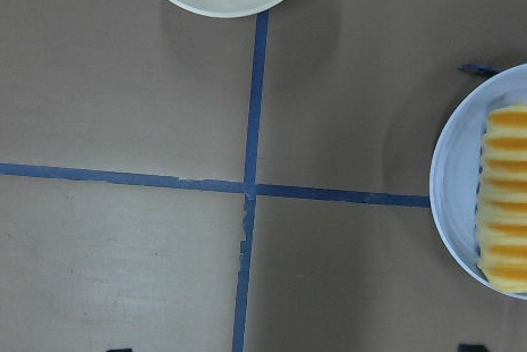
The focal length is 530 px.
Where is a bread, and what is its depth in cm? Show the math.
Position in the image: (518, 220)
Edges: (520, 103), (520, 291)
Size in the image = 291 - 103 = 188 px
Real size ≈ 15.0 cm
Distance from the camera = focal length × real size / size in the image = 530 × 15.0 / 188 = 42.3 cm
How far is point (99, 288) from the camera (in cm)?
46.9
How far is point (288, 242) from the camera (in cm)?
46.6
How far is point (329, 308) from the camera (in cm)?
47.0
